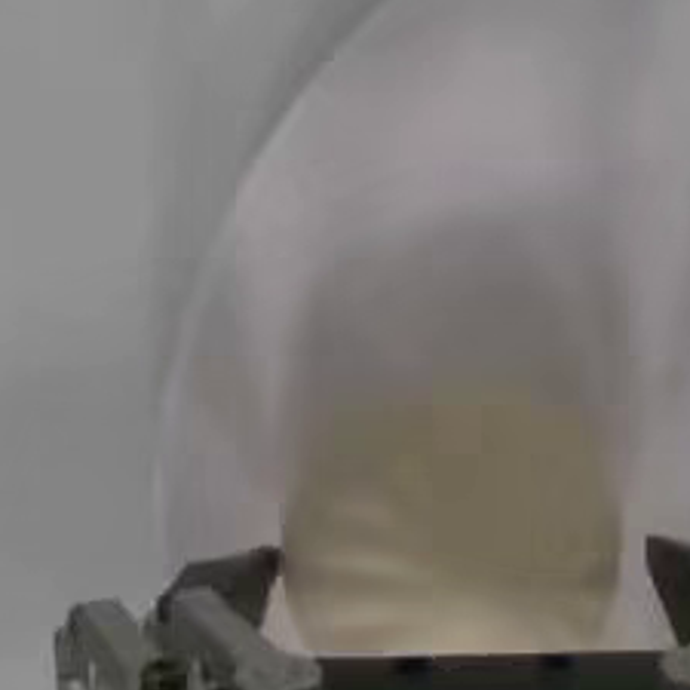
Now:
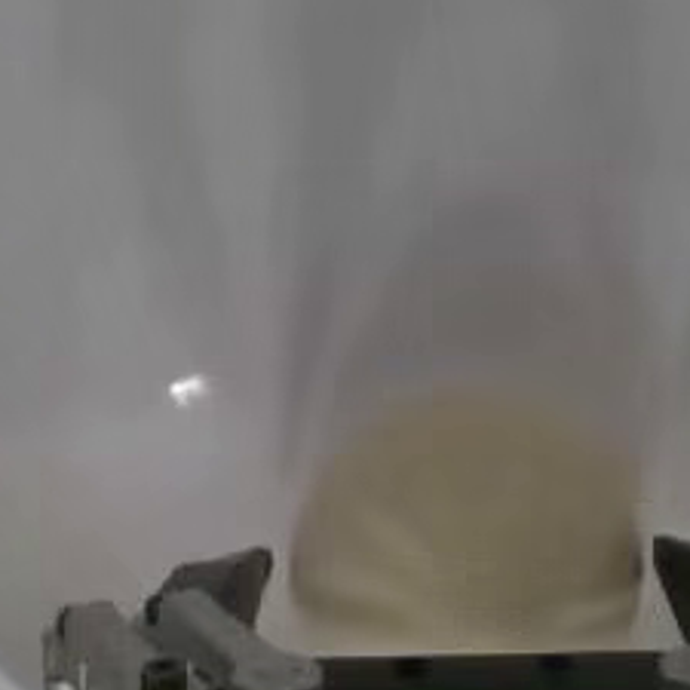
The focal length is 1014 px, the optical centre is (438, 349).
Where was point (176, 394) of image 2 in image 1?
out of view
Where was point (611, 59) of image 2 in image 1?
out of view
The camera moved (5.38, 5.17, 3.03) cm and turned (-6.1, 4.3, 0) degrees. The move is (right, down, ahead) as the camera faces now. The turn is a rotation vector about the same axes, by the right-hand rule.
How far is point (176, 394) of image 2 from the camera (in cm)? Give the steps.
In image 1: out of view, so can't triangulate
Estimated depth ≈ 24.0 cm
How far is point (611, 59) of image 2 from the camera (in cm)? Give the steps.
In image 1: out of view, so can't triangulate
Estimated depth ≈ 24.0 cm
